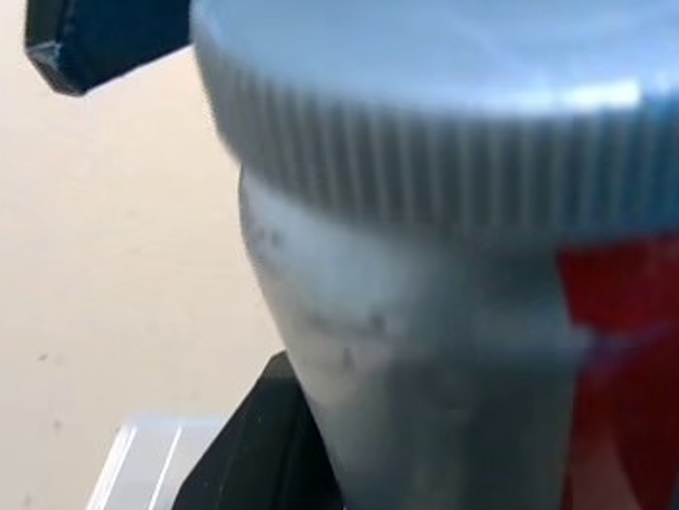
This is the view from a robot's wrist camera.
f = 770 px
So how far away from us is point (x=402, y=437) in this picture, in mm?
75 mm from the camera.
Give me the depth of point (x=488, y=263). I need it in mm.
It's about 60 mm away.
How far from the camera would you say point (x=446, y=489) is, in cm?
Its depth is about 8 cm.
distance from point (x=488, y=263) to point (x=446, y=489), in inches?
Close to 1 in.
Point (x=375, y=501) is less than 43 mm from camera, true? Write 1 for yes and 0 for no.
0
